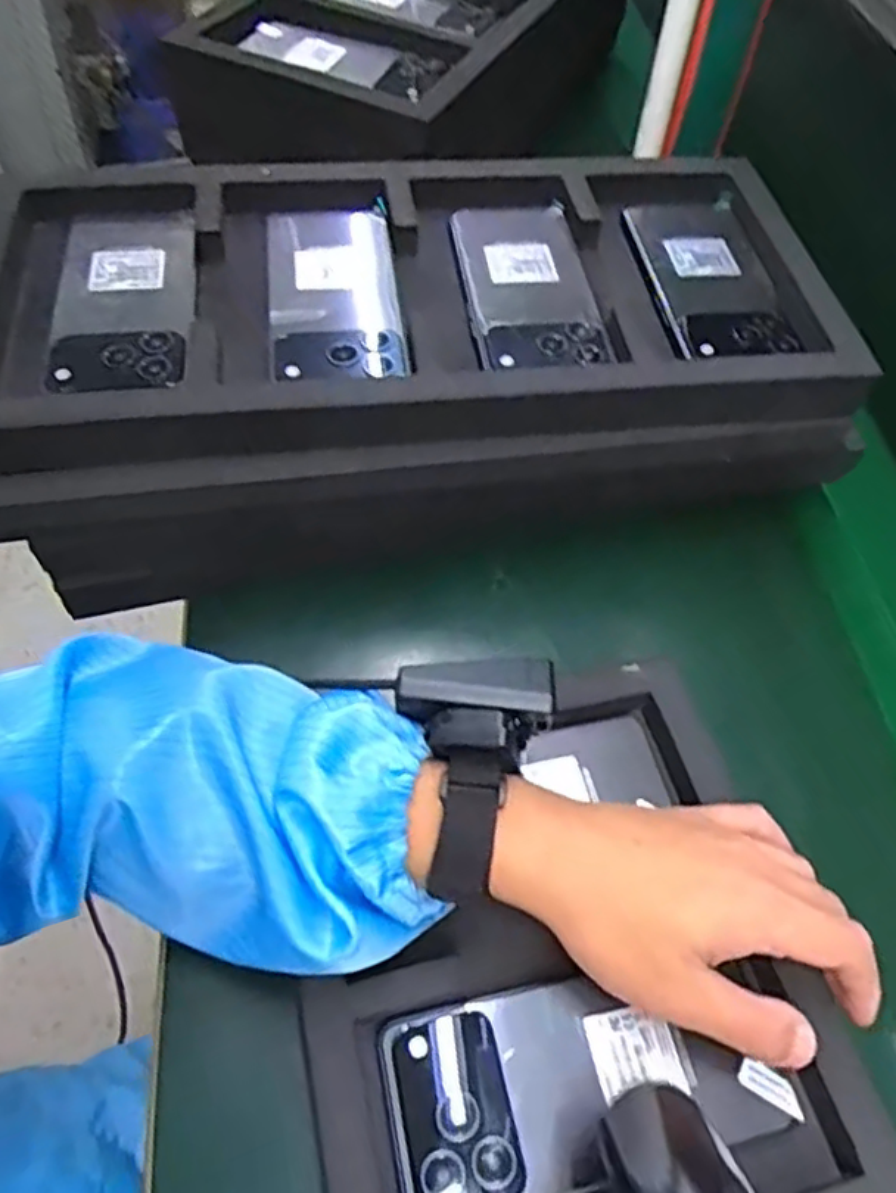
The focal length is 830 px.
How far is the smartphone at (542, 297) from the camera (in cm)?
49.9
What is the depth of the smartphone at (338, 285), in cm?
49.7
